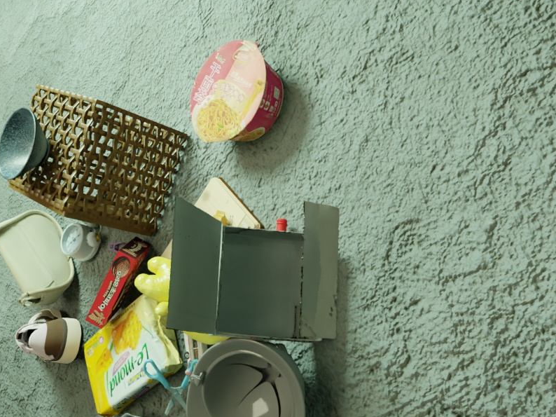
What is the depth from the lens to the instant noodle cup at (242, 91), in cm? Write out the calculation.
Edges: (236, 40), (236, 140)
Physical span parallel to the image plane ≈ 17.5 cm
Span in pixels = 140 − 40 = 100 px
Focal length ≈ 640 px
Distance from the camera = focal length × physical span ÷ span in pixels = 640 × 17.5 ÷ 100 = 112.0 cm
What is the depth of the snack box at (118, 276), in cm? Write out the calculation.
Edges: (141, 239), (92, 325)
Physical span parallel to the image plane ≈ 19.0 cm
Span in pixels = √((141 − 92)² + (325 − 239)²) = 99 px
Distance from the camera = focal length × physical span ÷ span in pixels = 640 × 19.0 ÷ 99 = 122.8 cm
